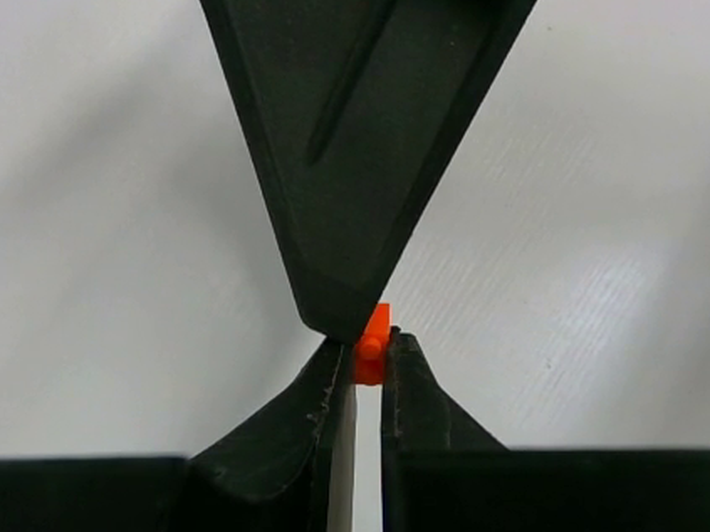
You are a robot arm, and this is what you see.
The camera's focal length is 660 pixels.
What distance separates pixel (156, 140) from the camera?
=> 14.3 in
How do pixel (454, 447) and pixel (306, 309) compare, which is closer to the camera?
=> pixel (454, 447)
Please report the distance between the lens and pixel (455, 529).
=> 1.2 in
Taking pixel (417, 66) as the closer one, how much farther is pixel (694, 215)?
=> 10.8 in
